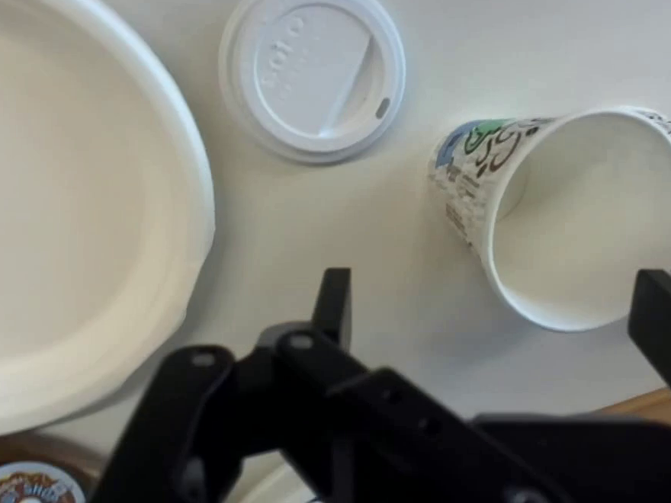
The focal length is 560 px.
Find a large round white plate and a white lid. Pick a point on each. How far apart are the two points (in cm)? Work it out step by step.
Large round white plate: at (55, 181), depth ≈ 26.3 cm
White lid: at (312, 58), depth ≈ 26.2 cm
Gap in the image plane ≈ 13.4 cm
Depth gap = 26.3 - 26.2 = 0.1 cm
Total distance = √(gap in the image plane² + depth gap²) = √(13.4² + 0.1²) = 13.4 cm
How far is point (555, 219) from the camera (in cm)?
24.4
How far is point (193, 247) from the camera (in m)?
0.27
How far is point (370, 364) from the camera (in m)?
0.34
